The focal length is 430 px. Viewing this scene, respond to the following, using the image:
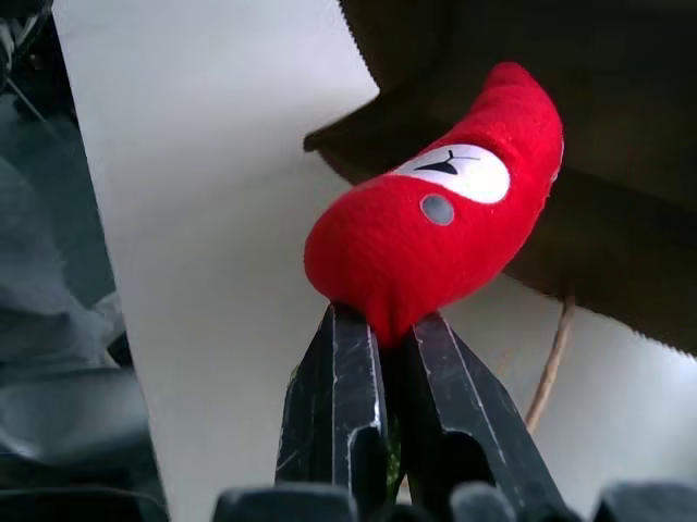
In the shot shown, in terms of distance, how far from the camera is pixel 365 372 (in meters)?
0.063

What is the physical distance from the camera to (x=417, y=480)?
6.2 cm

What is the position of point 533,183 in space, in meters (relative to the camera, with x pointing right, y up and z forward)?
(0.049, 0.020, 0.111)

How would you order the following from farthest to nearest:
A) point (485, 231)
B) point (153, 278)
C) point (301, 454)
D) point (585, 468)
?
point (153, 278) > point (585, 468) > point (485, 231) > point (301, 454)

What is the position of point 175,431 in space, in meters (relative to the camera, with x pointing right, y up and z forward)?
(-0.077, -0.079, 0.198)

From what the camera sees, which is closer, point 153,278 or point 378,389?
point 378,389

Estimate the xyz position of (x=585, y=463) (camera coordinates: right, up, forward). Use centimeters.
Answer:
(9.9, -8.3, 17.3)

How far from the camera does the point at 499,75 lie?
14.3 cm

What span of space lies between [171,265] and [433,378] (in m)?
0.223

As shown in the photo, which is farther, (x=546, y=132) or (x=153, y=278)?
(x=153, y=278)

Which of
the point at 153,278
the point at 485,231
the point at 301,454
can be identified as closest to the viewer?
the point at 301,454

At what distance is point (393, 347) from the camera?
73mm

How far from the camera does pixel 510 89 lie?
0.133m

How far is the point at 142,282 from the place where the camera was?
25.1 cm

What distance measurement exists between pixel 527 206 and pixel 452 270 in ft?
0.138

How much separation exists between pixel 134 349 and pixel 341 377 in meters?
0.199

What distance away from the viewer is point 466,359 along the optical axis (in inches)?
2.67

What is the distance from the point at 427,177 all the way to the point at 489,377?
4.3cm

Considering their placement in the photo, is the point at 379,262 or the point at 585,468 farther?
the point at 585,468

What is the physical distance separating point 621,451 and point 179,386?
19.9 centimetres

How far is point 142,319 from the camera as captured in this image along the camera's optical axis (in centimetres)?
23.6

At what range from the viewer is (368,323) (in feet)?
0.234

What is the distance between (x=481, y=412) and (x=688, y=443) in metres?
0.176
